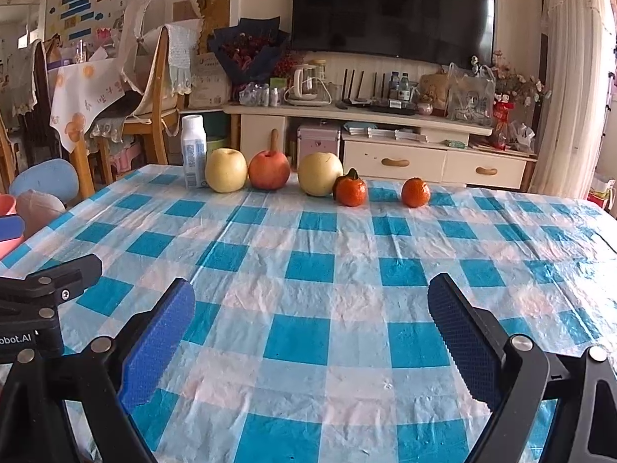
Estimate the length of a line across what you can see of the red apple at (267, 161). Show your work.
Actual span ~ 7.1 cm
Edges: (248, 169), (285, 155)
Span in pixels = sqrt((285 - 248)**2 + (169 - 155)**2) = 40 px
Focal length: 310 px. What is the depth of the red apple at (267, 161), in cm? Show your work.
Depth = focal length * actual span / span in pixels = 310 * 7.1 / 40 = 55.0 cm
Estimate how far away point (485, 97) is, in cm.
137.9
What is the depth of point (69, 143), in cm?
115.1
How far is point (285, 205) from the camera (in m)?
0.502
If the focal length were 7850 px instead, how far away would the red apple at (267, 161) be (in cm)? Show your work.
Depth = focal length * actual span / span in pixels = 7850 * 7.1 / 40 = 1393.4 cm
